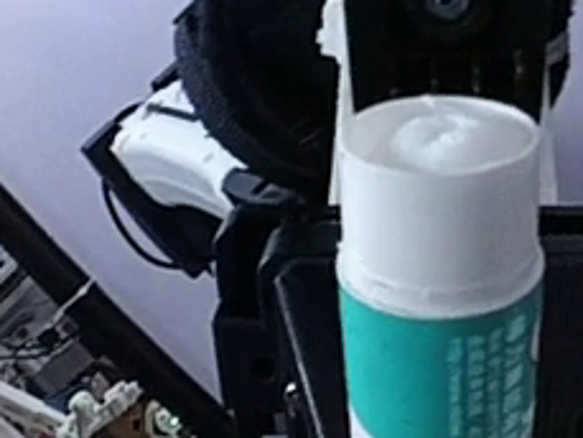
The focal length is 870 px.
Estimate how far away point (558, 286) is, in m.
0.169
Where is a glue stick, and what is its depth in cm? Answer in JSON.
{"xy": [441, 263], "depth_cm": 8.9}
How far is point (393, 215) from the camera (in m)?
0.089
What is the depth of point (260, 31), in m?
0.239
